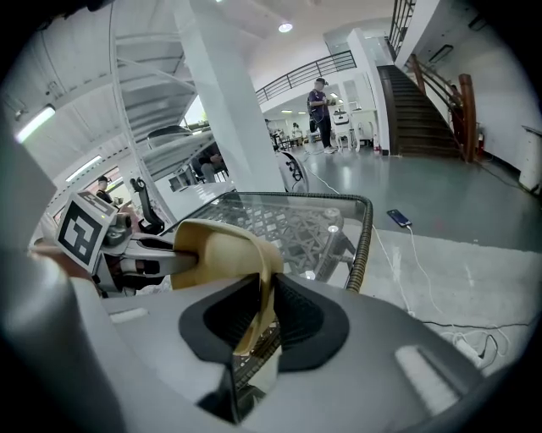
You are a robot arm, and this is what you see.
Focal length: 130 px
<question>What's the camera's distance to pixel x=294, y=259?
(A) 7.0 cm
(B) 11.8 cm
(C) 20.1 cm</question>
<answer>(C) 20.1 cm</answer>
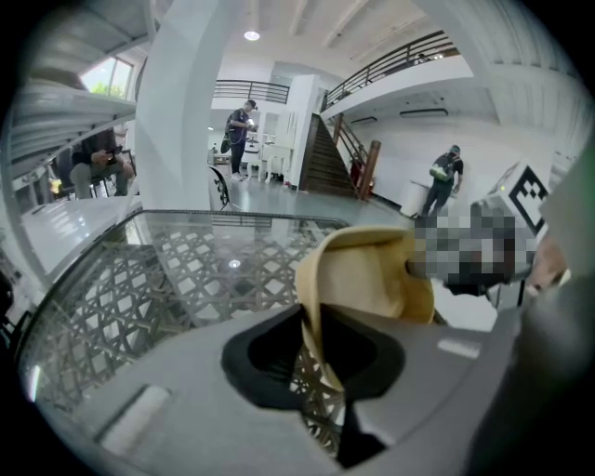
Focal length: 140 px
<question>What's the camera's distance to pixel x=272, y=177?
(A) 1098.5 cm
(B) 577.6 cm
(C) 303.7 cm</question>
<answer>(C) 303.7 cm</answer>
